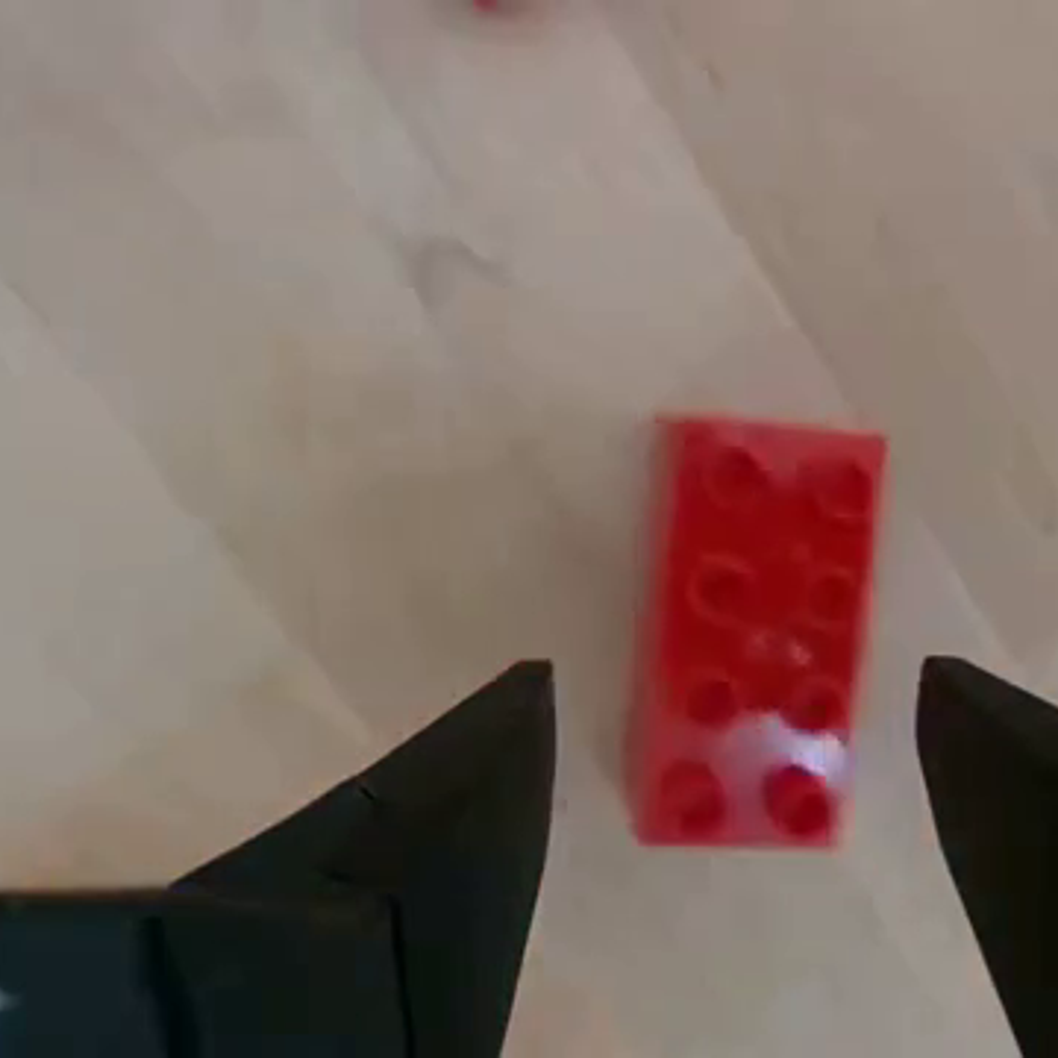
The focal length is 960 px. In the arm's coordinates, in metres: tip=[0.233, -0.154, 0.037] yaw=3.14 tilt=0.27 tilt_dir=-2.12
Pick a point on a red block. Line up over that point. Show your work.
Red block: at (756, 624)
Spot straight below the gripper: (718, 678)
Error right in the picture ≈ 0.005 m
Error up in the picture ≈ 0.007 m
Picture right, in the arm's axes = (cos(yaw), sin(yaw)) = (cos(3.14), sin(3.14)) = (-1.000, 0.002)
Picture up, in the arm's axes = (-sin(yaw), cos(yaw)) = (-0.002, -1.000)
Move = error right × picture right + error up × picture up = 0.005 × (-1.000, 0.002) + 0.007 × (-0.002, -1.000) = (-0.005, -0.007) m
Target = tip + move = (0.233, -0.154) + (-0.005, -0.007) = (0.228, -0.161) m
Distance to move = √((-0.005)² + (-0.007)²) = 0.009 m
Lined up before the move (within 0.02 m)? 0.009 < 0.02, so yes
